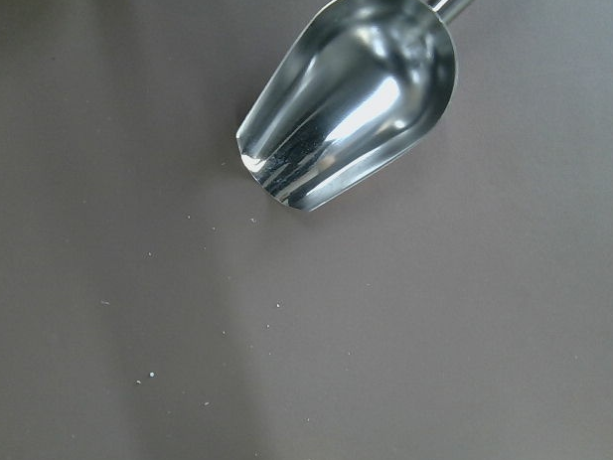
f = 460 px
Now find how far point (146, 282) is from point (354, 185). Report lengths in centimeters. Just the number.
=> 16
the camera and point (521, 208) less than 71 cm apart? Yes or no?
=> yes
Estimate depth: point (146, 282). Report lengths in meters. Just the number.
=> 0.32
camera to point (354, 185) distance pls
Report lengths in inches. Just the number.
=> 12
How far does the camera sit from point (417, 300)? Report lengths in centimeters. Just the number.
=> 32
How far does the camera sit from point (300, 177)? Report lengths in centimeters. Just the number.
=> 30
